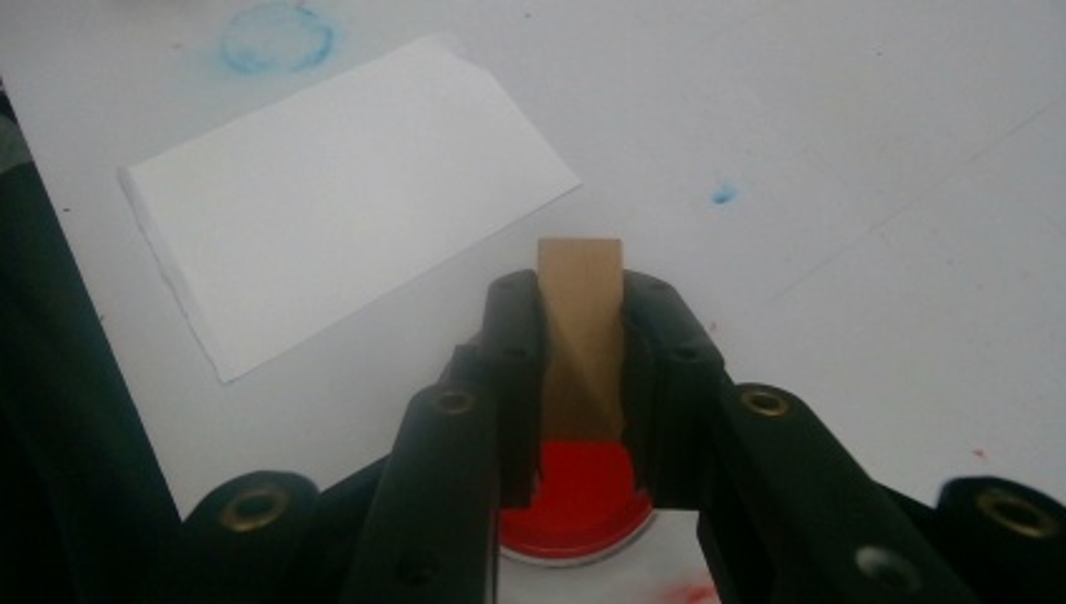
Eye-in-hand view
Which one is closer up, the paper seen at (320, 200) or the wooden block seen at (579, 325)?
The wooden block
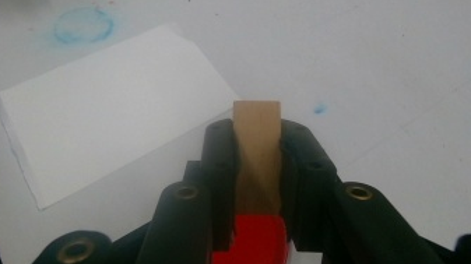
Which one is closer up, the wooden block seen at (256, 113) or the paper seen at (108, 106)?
The wooden block
